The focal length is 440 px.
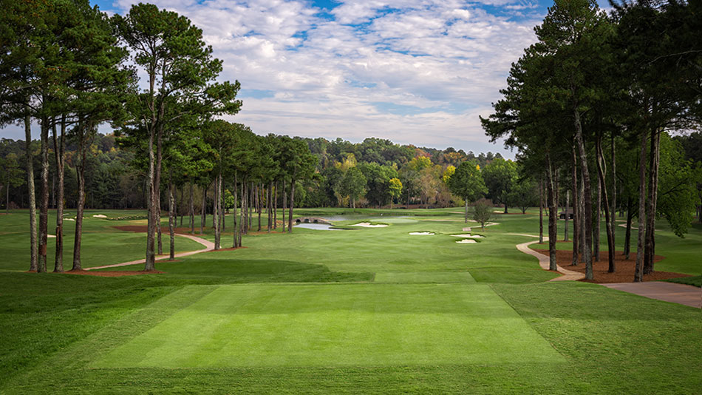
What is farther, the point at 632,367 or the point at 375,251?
the point at 375,251

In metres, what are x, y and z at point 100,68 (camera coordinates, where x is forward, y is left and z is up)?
(21.67, 12.28, 6.31)

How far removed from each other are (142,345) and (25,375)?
1839 millimetres

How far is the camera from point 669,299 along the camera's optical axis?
13.5 m

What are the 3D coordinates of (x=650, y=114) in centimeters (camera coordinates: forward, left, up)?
(2033, -1375, 382)

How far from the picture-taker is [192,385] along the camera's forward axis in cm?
679

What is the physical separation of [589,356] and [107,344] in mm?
9034

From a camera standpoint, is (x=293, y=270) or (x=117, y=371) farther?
(x=293, y=270)

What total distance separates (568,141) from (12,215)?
7861 cm

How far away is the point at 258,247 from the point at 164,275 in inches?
700

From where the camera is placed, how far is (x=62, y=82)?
20188 mm

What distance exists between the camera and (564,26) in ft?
74.9

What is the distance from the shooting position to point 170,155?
28953 mm

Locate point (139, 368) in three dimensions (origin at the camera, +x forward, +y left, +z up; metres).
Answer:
(7.37, 3.52, -2.85)

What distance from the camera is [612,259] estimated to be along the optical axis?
25094 mm

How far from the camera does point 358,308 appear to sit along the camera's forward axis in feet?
37.5

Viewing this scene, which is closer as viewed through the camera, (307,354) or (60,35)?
(307,354)

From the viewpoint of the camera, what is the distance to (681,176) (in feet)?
102

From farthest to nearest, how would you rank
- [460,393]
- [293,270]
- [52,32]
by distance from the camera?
1. [293,270]
2. [52,32]
3. [460,393]

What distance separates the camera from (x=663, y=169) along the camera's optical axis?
31.9 m

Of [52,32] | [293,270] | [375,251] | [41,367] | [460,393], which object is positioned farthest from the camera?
[375,251]

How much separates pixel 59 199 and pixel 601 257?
36.7 meters

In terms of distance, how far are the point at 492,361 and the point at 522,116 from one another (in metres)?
20.6
